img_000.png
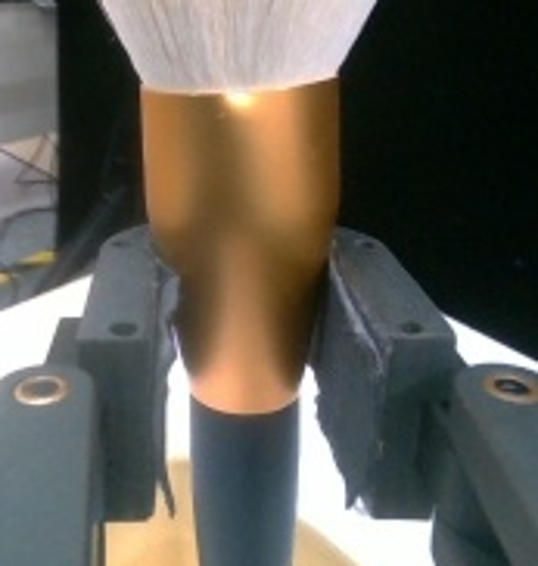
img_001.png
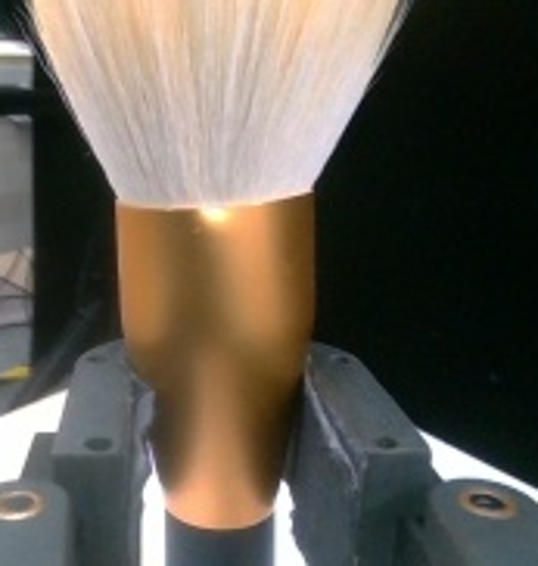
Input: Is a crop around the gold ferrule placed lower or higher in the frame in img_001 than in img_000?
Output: Lower
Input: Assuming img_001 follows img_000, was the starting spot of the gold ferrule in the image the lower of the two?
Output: No
